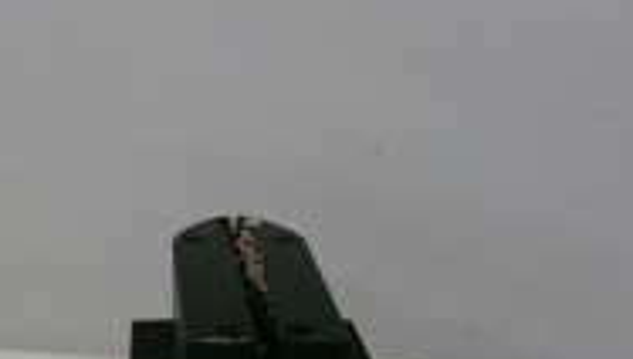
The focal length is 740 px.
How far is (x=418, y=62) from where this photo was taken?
235 millimetres

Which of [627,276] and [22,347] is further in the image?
[627,276]

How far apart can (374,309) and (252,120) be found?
7.0cm

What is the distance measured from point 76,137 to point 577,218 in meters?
0.130

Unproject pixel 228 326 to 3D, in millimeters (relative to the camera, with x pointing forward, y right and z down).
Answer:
(80, -10, 16)

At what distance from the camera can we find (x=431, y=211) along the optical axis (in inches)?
7.50

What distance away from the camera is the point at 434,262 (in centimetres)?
17.8

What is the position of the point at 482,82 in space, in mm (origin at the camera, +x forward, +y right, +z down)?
(230, 46, -27)

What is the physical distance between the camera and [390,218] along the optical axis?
18.7cm

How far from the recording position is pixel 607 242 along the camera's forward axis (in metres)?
0.188

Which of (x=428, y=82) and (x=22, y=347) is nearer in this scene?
(x=22, y=347)

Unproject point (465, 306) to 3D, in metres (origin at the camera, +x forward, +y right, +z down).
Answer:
(0.170, 0.032, 0.028)

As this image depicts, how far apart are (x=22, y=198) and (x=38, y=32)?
0.076 metres

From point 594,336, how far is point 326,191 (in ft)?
0.225

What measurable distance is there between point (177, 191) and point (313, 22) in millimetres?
86

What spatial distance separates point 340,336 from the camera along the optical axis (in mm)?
79

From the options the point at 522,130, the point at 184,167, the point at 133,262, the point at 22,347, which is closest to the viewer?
the point at 22,347

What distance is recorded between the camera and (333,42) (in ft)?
0.787

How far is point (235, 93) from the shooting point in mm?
219

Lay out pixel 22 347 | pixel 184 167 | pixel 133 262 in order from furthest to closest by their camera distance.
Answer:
pixel 184 167
pixel 133 262
pixel 22 347

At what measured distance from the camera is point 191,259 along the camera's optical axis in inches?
3.71

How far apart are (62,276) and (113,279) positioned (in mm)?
12

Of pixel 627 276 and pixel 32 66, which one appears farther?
pixel 32 66
